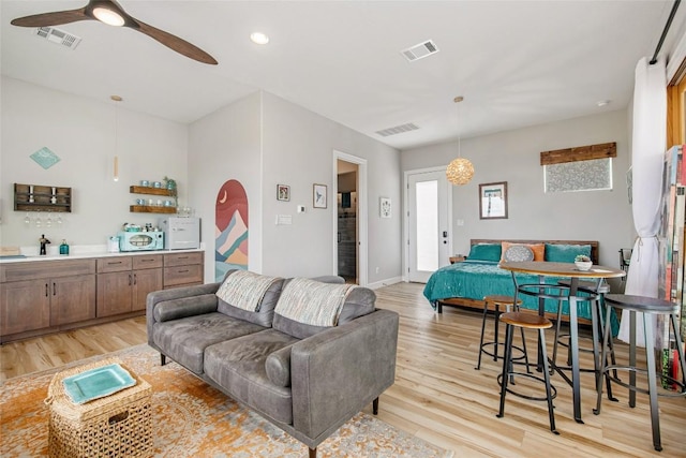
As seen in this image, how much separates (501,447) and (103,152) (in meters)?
5.45

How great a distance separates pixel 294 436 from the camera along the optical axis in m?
1.54

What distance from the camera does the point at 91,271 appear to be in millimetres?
3758

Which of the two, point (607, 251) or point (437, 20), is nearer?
point (437, 20)

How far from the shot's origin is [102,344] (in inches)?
127

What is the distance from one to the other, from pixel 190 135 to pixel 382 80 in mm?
3358

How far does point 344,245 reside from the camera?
7285mm

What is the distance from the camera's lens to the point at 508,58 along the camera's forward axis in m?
3.18

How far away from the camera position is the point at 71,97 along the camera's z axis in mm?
4016

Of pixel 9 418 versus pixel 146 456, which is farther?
pixel 9 418

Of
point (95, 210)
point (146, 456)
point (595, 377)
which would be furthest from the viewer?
point (95, 210)

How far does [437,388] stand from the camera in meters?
2.34

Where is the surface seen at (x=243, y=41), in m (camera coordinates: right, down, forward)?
(-0.93, -1.76, 2.91)

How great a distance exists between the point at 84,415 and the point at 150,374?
1262 mm

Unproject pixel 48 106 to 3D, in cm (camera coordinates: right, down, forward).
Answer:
(-365, -152, 384)

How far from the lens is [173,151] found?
16.5 feet

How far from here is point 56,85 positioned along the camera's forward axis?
3779 millimetres

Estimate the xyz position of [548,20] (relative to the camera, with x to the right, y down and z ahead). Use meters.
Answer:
(1.72, -1.74, 2.60)

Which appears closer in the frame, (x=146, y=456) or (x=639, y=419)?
(x=146, y=456)

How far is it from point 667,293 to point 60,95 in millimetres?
6566

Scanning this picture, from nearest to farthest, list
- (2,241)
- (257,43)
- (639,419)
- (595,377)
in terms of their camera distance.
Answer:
1. (639,419)
2. (595,377)
3. (257,43)
4. (2,241)

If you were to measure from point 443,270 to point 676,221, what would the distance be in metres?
2.49

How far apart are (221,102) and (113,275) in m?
2.68
